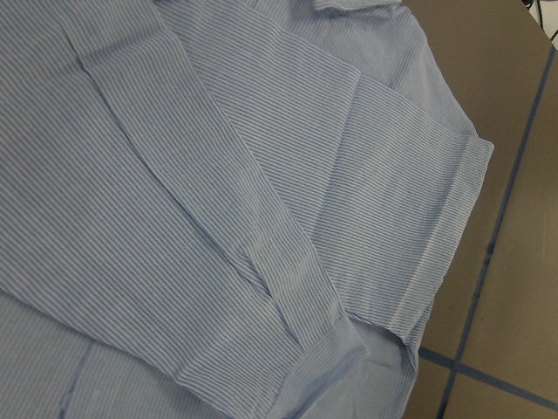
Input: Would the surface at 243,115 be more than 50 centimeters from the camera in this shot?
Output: No.
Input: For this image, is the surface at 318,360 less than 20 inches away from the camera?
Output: Yes.
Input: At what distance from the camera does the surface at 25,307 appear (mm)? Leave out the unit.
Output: 220
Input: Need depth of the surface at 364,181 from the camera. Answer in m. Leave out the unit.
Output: 0.337
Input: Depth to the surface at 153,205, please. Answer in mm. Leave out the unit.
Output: 252
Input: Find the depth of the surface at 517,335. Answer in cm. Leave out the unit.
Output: 47.6
